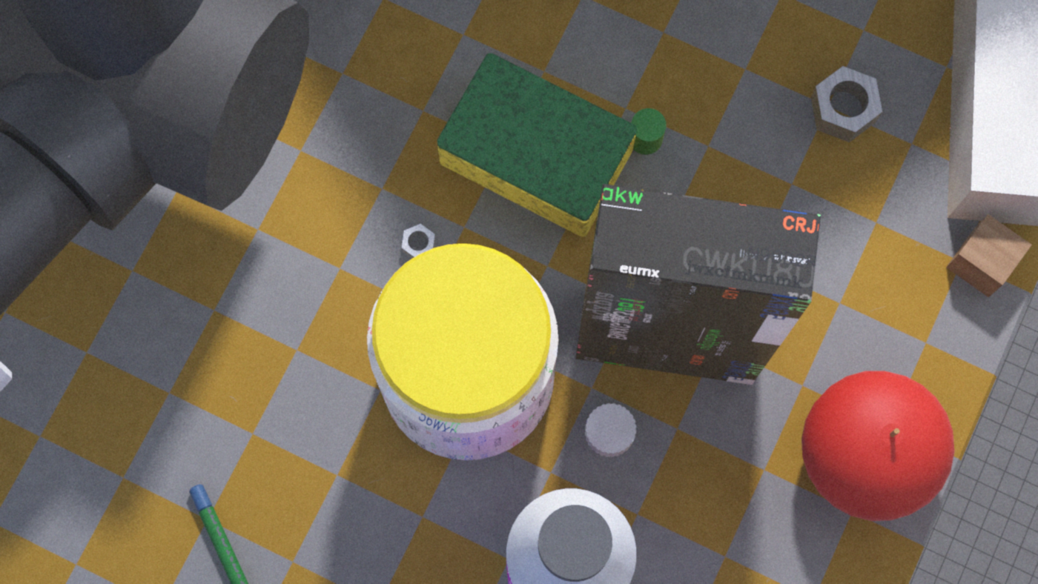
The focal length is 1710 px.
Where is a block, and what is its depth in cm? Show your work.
Pixel: (988, 256)
Endpoints: (968, 283), (1008, 228)
Span in pixels = √((1008 - 968)² + (283 - 228)²) = 68 px
True span ≈ 3.5 cm
Distance = focal length · true span / span in pixels = 1710 · 3.5 / 68 = 88.0 cm
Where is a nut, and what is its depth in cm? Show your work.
Pixel: (851, 86)
Endpoints: (813, 91), (878, 116)
Span in pixels = √((878 - 813)² + (116 - 91)²) = 70 px
True span ≈ 3.6 cm
Distance = focal length · true span / span in pixels = 1710 · 3.6 / 70 = 87.9 cm
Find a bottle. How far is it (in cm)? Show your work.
Pixel: (571, 542)
Endpoints: (508, 536), (633, 536)
Span in pixels = 633 - 508 = 125 px
True span ≈ 5.3 cm
Distance = focal length · true span / span in pixels = 1710 · 5.3 / 125 = 72.5 cm
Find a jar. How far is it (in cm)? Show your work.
Pixel: (464, 350)
Endpoints: (367, 341), (555, 361)
Span in pixels = √((555 - 367)² + (361 - 341)²) = 189 px
True span ≈ 8.7 cm
Distance = focal length · true span / span in pixels = 1710 · 8.7 / 189 = 78.7 cm
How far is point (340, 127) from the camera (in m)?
0.908
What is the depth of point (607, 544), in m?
0.685
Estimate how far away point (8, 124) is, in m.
0.740
